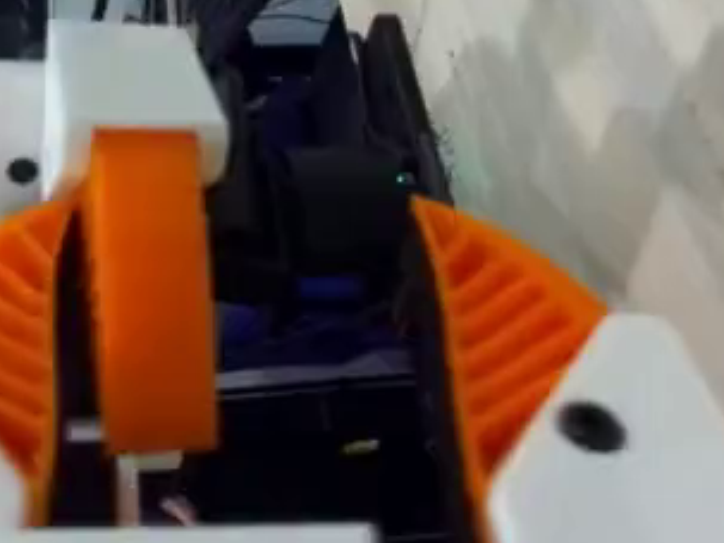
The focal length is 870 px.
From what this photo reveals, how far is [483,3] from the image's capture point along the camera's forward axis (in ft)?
1.154

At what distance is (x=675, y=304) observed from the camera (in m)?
0.260

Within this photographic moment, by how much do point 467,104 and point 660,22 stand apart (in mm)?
126

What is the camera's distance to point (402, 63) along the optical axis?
41.9 centimetres

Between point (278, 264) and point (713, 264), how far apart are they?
17.9 cm

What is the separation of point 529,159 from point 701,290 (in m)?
0.096

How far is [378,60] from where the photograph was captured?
433mm

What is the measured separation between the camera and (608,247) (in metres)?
0.288

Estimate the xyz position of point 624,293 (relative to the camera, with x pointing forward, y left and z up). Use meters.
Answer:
(0.282, -0.079, -0.006)

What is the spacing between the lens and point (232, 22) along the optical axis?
80.7 cm

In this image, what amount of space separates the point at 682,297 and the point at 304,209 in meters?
0.162

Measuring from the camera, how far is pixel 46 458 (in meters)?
0.145

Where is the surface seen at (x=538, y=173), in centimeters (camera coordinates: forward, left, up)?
(32.4, -6.2, 3.6)

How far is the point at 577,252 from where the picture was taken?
30.5cm

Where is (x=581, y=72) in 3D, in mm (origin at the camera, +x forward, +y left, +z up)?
(291, -70, 65)

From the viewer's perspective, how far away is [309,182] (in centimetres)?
37.4
